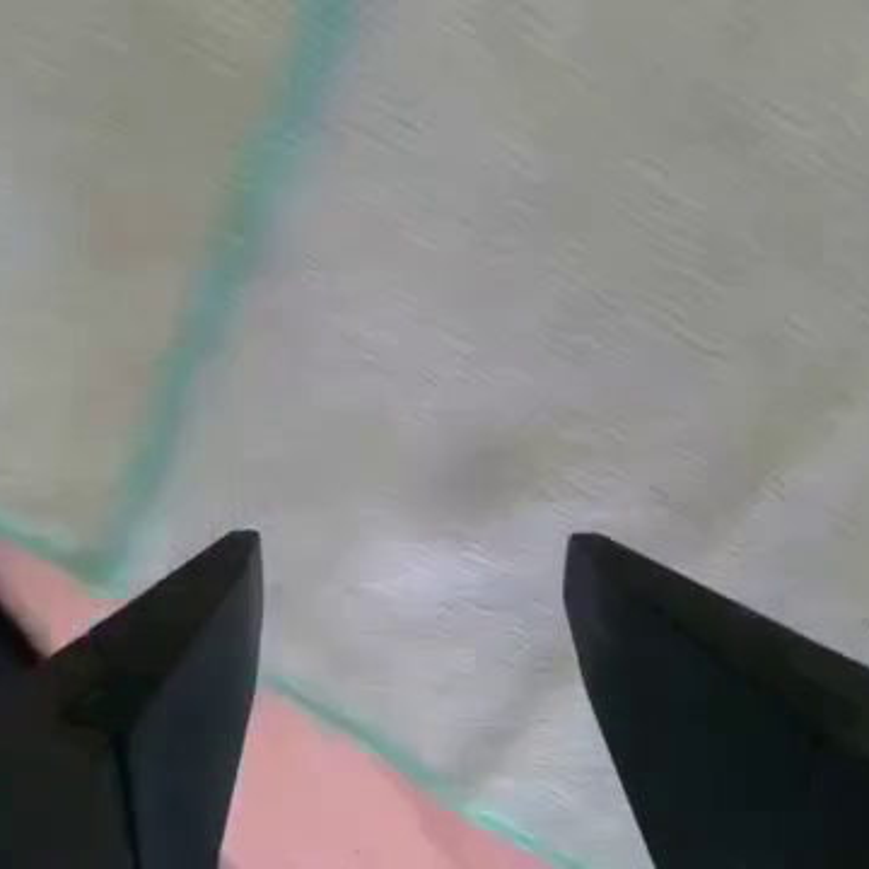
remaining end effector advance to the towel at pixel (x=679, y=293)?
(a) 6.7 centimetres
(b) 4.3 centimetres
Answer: (b)
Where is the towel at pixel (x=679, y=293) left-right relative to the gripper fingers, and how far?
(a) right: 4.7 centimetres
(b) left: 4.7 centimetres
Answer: (a)
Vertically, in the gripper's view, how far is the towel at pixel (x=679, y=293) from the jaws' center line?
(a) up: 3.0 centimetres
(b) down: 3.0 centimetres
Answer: (a)
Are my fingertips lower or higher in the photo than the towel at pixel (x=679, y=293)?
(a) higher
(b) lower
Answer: (b)
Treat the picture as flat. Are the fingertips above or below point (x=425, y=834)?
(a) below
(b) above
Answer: (b)
